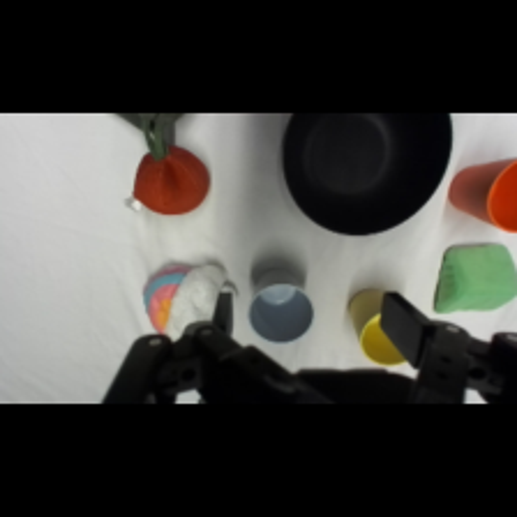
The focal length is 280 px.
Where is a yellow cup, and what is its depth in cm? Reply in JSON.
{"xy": [365, 310], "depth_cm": 35.4}
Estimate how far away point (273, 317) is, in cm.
38.9
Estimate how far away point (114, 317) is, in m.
0.432
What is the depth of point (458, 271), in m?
0.365
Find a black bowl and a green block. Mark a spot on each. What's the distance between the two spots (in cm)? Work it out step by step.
Black bowl: pixel (351, 174), depth ~ 35.8 cm
Green block: pixel (483, 278), depth ~ 35.8 cm
Offset in the image plane ~ 21.5 cm
Depth offset = 35.8 - 35.8 = 0.0 cm
Total distance = sqrt(offset in the image plane**2 + depth offset**2) = sqrt(21.5**2 + 0.0**2) = 21.5 cm
